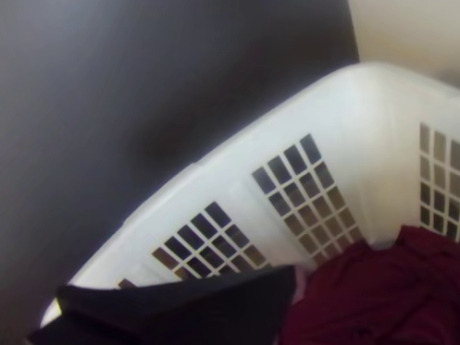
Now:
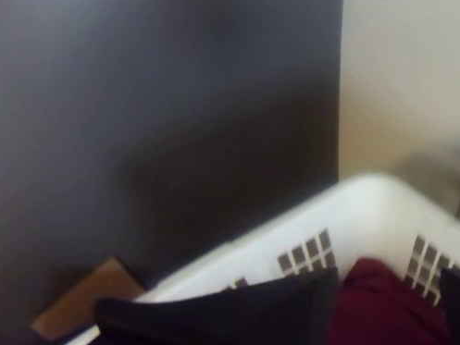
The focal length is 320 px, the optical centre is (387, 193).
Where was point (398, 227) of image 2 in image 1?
[398, 121]
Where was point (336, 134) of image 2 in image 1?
hidden
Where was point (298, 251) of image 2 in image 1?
[277, 163]
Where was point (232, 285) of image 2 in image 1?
[203, 212]
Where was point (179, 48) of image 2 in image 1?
[168, 5]
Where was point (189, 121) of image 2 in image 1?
[192, 75]
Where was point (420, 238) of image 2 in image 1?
[424, 127]
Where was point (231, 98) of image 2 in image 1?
[233, 44]
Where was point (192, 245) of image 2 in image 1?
hidden
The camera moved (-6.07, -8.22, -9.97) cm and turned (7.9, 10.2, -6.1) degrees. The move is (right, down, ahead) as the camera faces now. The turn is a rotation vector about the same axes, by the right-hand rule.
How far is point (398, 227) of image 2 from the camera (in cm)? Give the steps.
In image 1: (398, 121)
Lens distortion: small
Corrected for the turn = (398, 121) rotated by (-7.9, -10.2, 6.1) degrees = (346, 164)
Parallax in y = 164 - 227 = -63 px
Pixels from centre = 164 - 193 = -29 px
Depth = (focal length * move down - pixels from centre * move ahead) / parallax = (320 * (-8.22) - (-29) * (-9.97)) / (-63) = (-2630.4 - 289.13) / (-63) = -2919.53 / (-63) = 46.3 cm
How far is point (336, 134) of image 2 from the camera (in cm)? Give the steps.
In image 1: hidden, so can't triangulate
Depth by eye ~ 116.7 cm
